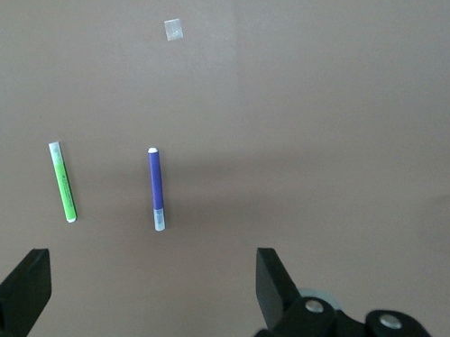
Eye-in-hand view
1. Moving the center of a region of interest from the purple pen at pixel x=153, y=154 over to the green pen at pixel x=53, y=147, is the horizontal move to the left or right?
left
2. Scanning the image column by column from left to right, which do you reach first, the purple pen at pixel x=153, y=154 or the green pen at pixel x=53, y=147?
the green pen
